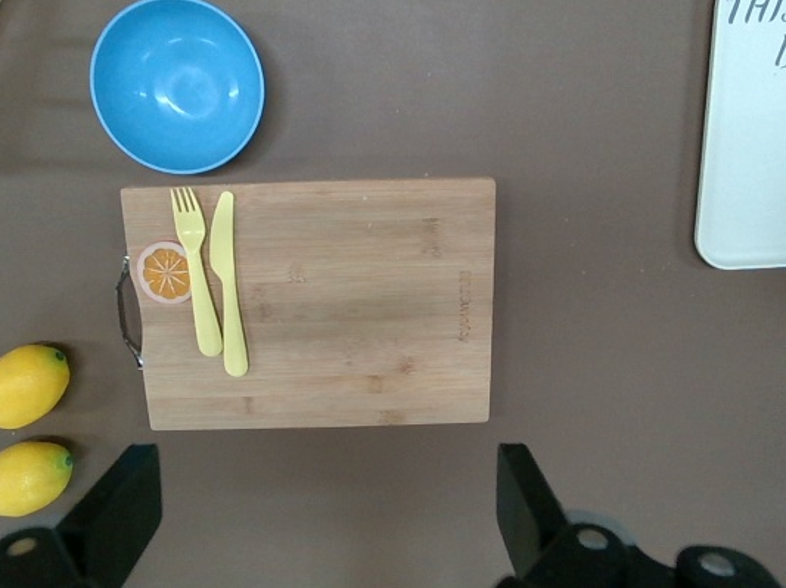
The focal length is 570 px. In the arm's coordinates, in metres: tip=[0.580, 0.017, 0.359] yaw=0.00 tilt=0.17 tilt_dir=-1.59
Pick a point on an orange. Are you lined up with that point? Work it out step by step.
Orange: pixel (162, 263)
Going straight down, the gripper lands at: (354, 208)
Gap right in the image: about -0.172 m
Gap up in the image: about -0.043 m
Image right, in the arm's axes = (cos(yaw), sin(yaw)) = (cos(0.00), sin(0.00)) = (1.000, 0.000)
Image up, in the arm's axes = (-sin(yaw), cos(yaw)) = (0.000, 1.000)
Move = gap right * image right + gap up * image up = -0.172 * (1.000, 0.000) + (-0.043) * (0.000, 1.000) = (-0.172, -0.043) m
Goal = tip + move = (0.580, 0.017) + (-0.172, -0.043) = (0.408, -0.026) m
Length of the move = sqrt((-0.172)^2 + (-0.043)^2) = 0.177 m
Lined up (within 0.02 m)? 0.177 >= 0.02, so no
